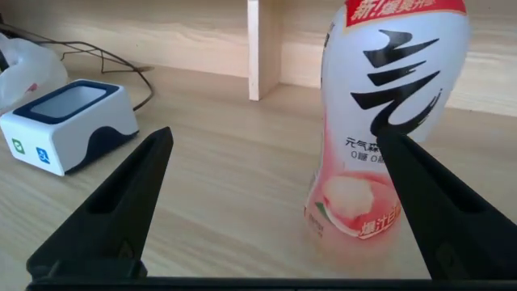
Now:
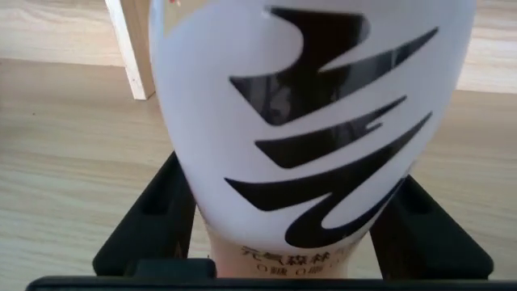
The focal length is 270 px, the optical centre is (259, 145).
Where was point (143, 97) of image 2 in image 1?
[256, 98]
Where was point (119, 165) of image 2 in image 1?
[242, 140]
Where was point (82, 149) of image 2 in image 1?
[216, 127]
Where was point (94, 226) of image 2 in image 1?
[229, 173]
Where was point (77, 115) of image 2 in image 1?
[210, 105]
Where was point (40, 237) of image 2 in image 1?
[197, 173]
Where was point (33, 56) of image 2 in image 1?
[175, 65]
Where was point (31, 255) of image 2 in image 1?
[193, 181]
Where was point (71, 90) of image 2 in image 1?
[203, 89]
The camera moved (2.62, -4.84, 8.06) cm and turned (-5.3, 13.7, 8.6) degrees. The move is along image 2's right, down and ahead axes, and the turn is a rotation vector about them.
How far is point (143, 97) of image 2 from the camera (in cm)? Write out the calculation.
In image 1: (256, 98)
Lens distortion: small
With the camera's turn undone = (256, 98) rotated by (5.3, -13.7, -8.6) degrees = (180, 76)
Disparity in x = 180 - 143 = 37 px
Pixels from centre = 180 - 259 = -79 px
Depth = (focal length · move right - pixels from centre · move ahead) / disparity = (270 · 2.62 - (-79) · 8.06) / 37 = (707.4 - (-636.74)) / 37 = 1344.14 / 37 = 36.3 cm
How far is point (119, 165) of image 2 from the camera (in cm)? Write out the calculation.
In image 1: (242, 140)
Lens distortion: small
With the camera's turn undone = (242, 140) rotated by (5.3, -13.7, -8.6) degrees = (172, 122)
Disparity in x = 172 - 119 = 53 px
Pixels from centre = 172 - 259 = -87 px
Depth = (focal length · move right - pixels from centre · move ahead) / disparity = (270 · 2.62 - (-87) · 8.06) / 53 = (707.4 - (-701.22)) / 53 = 1408.62 / 53 = 26.6 cm
